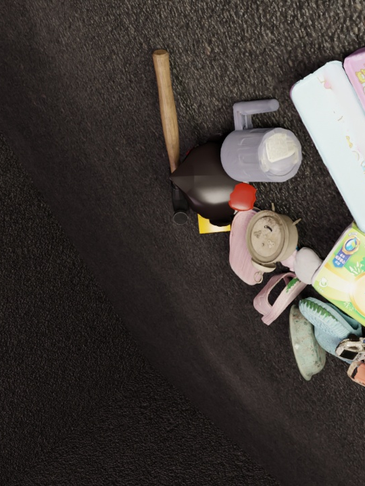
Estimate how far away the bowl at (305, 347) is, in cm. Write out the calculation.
Opposite edges: (292, 305), (317, 373)
True size across the view ≈ 14.7 cm
Size in the image = √((317 - 292)² + (373 - 305)²) = 72 px
Focal length ≈ 620 px
Distance from the camera = focal length · true size / size in the image = 620 · 14.7 / 72 = 126.6 cm
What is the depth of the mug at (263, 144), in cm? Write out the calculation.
Opposite edges: (261, 100), (261, 182)
True size across the view ≈ 12.4 cm
Size in the image = 182 - 100 = 82 px
Distance from the camera = focal length · true size / size in the image = 620 · 12.4 / 82 = 93.8 cm
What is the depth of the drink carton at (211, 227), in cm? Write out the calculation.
Opposite edges: (197, 220), (230, 230)
True size across the view ≈ 6.9 cm
Size in the image = √((230 - 197)² + (230 - 220)²) = 34 px
Distance from the camera = focal length · true size / size in the image = 620 · 6.9 / 34 = 125.8 cm
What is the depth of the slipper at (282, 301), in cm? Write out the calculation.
Opposite edges: (295, 273), (259, 313)
True size across the view ≈ 10.7 cm
Size in the image = √((295 - 259)² + (313 - 273)²) = 54 px
Distance from the camera = focal length · true size / size in the image = 620 · 10.7 / 54 = 122.9 cm
